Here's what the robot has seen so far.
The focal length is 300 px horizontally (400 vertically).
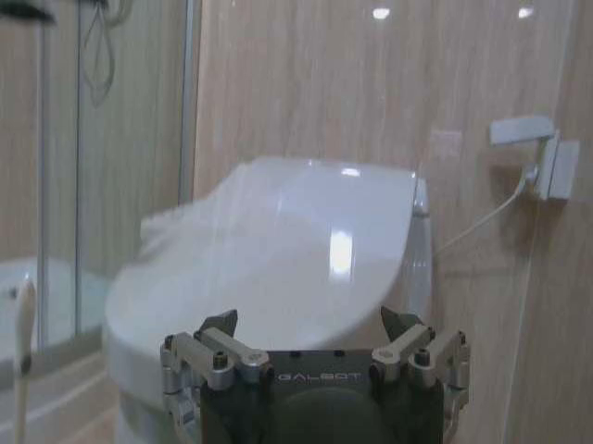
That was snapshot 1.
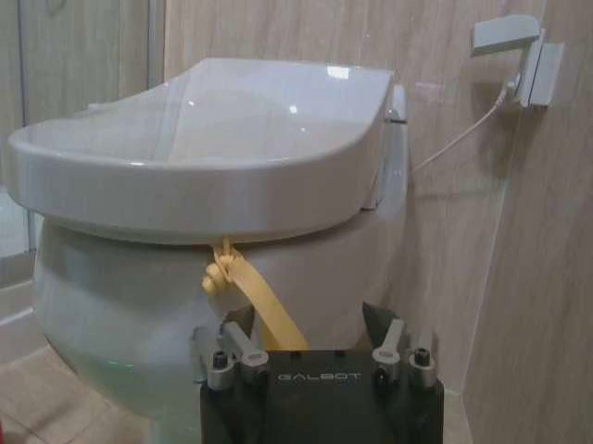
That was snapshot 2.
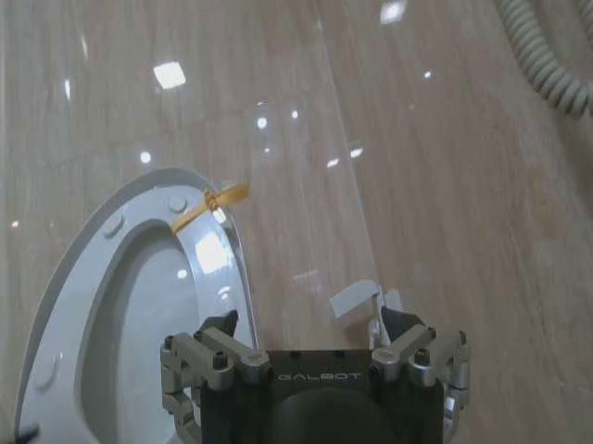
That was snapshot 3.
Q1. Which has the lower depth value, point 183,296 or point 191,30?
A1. point 183,296

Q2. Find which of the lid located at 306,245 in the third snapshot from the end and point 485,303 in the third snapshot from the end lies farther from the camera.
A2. point 485,303 in the third snapshot from the end

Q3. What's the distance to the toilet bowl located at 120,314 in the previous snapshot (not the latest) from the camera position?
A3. 21.5 cm

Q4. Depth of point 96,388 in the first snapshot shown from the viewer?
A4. 78.7 cm

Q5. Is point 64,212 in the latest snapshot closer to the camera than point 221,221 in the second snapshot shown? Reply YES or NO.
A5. NO

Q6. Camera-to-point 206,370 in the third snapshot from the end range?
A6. 12.6 cm

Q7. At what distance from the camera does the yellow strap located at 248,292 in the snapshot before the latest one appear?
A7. 20.4 cm

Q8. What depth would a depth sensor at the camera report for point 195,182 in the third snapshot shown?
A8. 54.0 cm

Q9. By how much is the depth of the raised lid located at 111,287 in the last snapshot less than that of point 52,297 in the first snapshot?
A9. 20.6 cm

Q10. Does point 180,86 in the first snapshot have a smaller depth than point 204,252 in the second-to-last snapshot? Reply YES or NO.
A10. NO

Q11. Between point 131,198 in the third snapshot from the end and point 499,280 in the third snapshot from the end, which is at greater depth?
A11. point 131,198 in the third snapshot from the end

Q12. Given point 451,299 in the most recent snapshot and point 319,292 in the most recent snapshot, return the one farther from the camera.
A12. point 319,292 in the most recent snapshot

